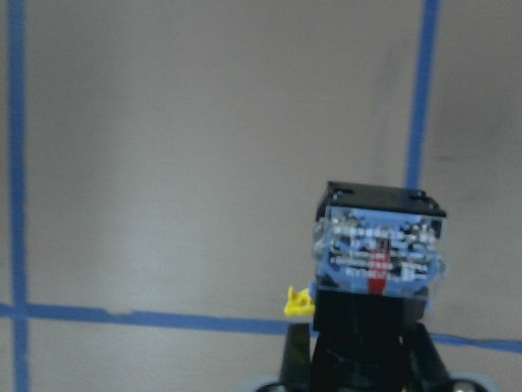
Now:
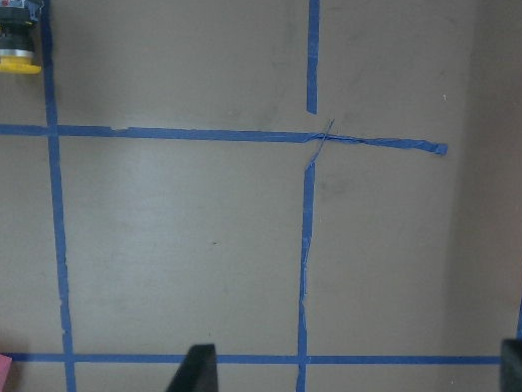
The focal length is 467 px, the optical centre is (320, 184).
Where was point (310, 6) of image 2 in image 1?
[410, 154]
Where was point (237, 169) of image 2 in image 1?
hidden
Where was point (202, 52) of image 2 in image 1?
[249, 212]
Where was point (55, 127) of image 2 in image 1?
[24, 306]
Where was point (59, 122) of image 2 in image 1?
[30, 299]
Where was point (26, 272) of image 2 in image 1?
out of view
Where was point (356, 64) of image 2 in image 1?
[469, 237]
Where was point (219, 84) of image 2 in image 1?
[270, 256]
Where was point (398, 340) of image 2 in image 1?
out of view
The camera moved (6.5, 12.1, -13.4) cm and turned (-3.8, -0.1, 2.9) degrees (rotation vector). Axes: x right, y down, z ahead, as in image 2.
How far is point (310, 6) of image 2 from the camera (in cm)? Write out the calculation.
In image 1: (410, 154)
Lens distortion: small
Corrected for the turn = (410, 154) rotated by (3.8, 0.1, -2.9) degrees = (409, 118)
Disparity in y = 118 − 6 = 112 px
Pixels from centre = 118 − 184 = -66 px
Depth = (focal length × move down − pixels from centre × move ahead) / disparity = (467 × 12.1 − (-66) × (-13.4)) / 112 = (5650.7 − 884.4) / 112 = 4766.3 / 112 = 42.6 cm
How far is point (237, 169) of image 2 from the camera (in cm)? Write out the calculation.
In image 1: hidden, so can't triangulate
Depth ≈ 45.3 cm
